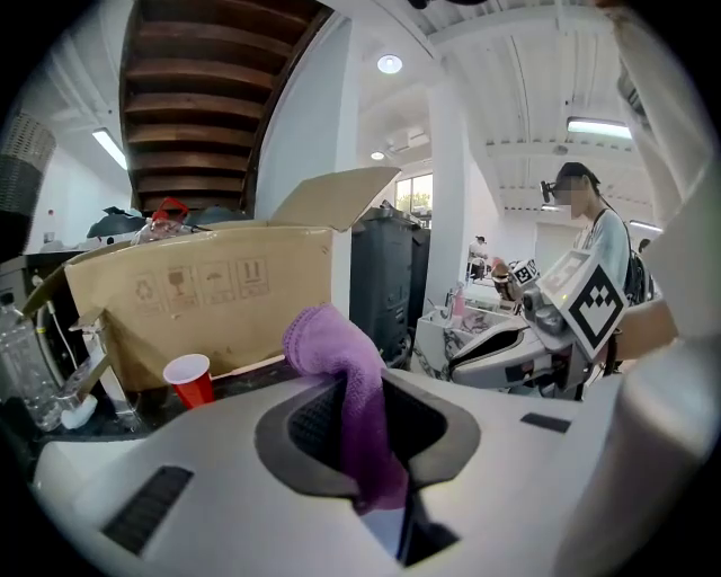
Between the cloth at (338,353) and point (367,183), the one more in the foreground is the cloth at (338,353).
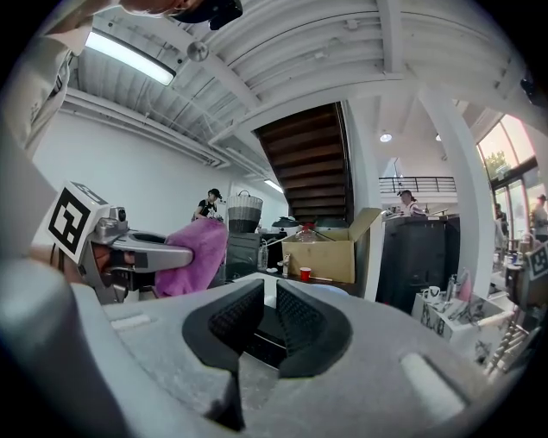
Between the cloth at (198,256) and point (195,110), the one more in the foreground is the cloth at (198,256).
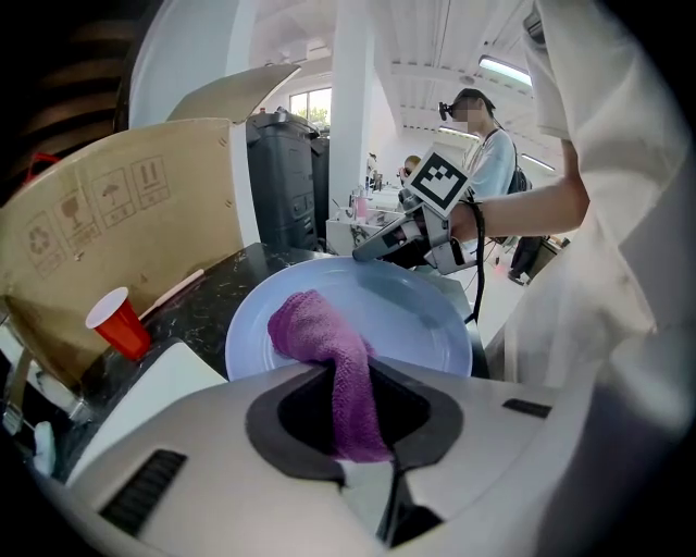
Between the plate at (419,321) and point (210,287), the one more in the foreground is the plate at (419,321).
